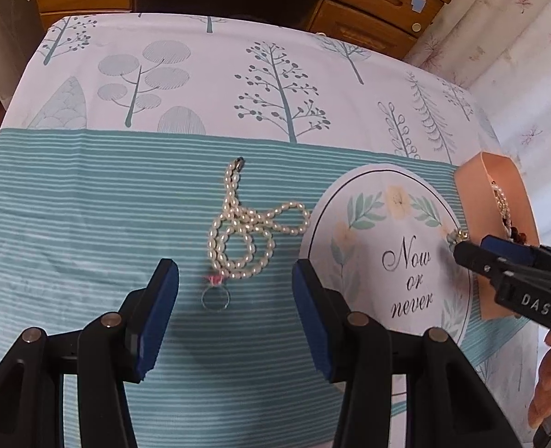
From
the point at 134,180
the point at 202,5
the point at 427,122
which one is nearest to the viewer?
the point at 134,180

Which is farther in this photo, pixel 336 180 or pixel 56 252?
pixel 336 180

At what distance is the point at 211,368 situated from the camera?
15.1 cm

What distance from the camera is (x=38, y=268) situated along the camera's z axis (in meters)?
0.13

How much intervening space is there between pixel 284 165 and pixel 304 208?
1.39 inches

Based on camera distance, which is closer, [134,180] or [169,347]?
[169,347]

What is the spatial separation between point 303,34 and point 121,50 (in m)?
0.20

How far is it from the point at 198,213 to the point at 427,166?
0.24 meters

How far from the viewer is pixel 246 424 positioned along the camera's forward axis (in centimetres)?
14.6

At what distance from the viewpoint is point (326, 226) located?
0.668ft

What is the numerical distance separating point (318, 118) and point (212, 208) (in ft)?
0.41

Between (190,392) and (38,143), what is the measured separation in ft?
0.66

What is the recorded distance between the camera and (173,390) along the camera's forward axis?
14.0cm

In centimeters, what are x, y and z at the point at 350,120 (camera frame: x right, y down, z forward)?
(7.3, -9.4, 24.7)

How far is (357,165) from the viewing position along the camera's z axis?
0.23 meters

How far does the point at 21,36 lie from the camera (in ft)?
1.53

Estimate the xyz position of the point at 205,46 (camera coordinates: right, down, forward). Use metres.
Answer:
(-0.062, -0.167, 0.222)

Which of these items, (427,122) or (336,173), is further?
(427,122)

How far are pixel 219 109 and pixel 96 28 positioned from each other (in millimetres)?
171

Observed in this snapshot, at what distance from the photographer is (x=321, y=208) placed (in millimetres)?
207

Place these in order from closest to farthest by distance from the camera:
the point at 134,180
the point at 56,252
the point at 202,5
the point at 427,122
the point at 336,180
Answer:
the point at 56,252 < the point at 134,180 < the point at 336,180 < the point at 427,122 < the point at 202,5

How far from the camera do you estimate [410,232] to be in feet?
0.76

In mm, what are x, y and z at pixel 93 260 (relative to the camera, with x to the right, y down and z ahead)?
(-108, 25, 145)
